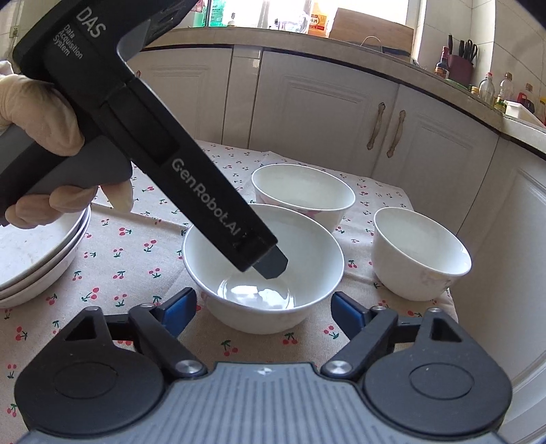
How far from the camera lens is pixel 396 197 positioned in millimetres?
408

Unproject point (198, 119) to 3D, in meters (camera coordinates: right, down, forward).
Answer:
(-0.205, -0.356, 0.714)

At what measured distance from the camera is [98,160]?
100 mm

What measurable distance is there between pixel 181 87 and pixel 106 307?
72.9 centimetres

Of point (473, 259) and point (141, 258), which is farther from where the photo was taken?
point (473, 259)

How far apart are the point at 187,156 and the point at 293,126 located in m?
0.657

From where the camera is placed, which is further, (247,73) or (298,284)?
(247,73)

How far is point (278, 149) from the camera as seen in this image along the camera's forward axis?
2.339 ft

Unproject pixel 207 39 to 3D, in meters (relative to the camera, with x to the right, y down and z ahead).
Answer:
(-0.157, -0.530, 0.527)

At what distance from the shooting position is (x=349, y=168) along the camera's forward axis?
692 mm

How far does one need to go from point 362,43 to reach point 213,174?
3.539 feet

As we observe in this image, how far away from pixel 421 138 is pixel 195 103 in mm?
676

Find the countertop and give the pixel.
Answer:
[341, 41]

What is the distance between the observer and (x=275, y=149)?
71.6cm

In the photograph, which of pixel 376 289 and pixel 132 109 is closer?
pixel 132 109

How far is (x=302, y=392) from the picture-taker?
4.8cm

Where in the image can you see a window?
(273, 10)

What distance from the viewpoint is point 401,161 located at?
2.061 ft

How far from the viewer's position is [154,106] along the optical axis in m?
0.071
